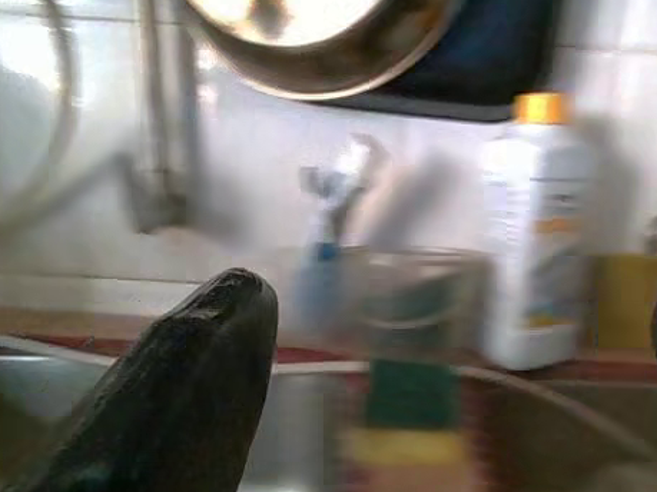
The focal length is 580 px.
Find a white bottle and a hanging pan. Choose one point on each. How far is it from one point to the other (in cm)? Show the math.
White bottle: pixel (537, 236), depth ≈ 45.0 cm
Hanging pan: pixel (317, 0), depth ≈ 42.5 cm
Difference across the image ≈ 24.0 cm
Depth difference = 45.0 - 42.5 = 2.5 cm
Straight-line distance = sqrt(difference across the image^2 + depth difference^2) = sqrt(24.0^2 + 2.5^2) = 24.1 cm
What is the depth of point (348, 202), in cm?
46.7
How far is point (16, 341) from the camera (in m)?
0.485
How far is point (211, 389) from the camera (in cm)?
7.2
